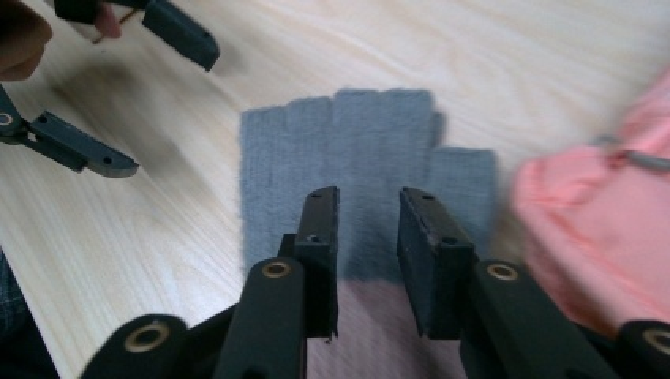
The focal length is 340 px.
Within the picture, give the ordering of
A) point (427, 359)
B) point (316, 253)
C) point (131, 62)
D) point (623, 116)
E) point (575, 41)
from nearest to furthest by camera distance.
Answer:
point (316, 253) < point (427, 359) < point (623, 116) < point (575, 41) < point (131, 62)

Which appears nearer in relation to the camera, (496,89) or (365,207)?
(365,207)

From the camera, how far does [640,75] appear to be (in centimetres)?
16.2

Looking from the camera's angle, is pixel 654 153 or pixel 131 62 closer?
pixel 654 153

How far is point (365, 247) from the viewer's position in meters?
0.14

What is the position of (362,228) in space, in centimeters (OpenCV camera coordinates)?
(1.1, 1.5, 13.7)

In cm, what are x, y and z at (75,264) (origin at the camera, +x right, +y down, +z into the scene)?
(-13.6, 4.0, 17.9)

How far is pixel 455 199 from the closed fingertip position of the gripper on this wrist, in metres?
0.04

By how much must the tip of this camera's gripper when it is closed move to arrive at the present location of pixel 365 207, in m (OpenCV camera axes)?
(0.004, 0.001, 0.026)

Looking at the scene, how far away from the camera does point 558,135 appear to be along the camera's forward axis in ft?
0.52

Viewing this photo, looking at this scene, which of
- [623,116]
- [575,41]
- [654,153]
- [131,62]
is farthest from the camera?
[131,62]

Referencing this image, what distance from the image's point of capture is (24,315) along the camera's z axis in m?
0.26

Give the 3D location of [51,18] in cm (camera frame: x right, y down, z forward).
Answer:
(-23.0, -13.9, 27.8)

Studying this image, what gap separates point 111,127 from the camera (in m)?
0.22

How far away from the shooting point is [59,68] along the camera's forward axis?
25.1 centimetres

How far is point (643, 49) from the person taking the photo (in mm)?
167

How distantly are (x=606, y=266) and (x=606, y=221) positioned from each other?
12 millimetres

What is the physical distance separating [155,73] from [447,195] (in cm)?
20.6

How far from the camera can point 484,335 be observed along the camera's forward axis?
0.06 m

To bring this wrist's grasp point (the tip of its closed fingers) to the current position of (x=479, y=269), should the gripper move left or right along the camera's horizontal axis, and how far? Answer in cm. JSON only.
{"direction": "right", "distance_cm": 1.9}

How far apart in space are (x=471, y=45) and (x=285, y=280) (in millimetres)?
177

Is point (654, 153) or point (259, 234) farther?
point (259, 234)

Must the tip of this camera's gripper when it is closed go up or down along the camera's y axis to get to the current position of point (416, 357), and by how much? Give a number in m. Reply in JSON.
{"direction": "down", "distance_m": 0.058}

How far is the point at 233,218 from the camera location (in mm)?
172

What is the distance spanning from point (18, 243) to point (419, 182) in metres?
0.22

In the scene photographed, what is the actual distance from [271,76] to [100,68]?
0.13 m

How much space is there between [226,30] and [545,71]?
0.639 ft
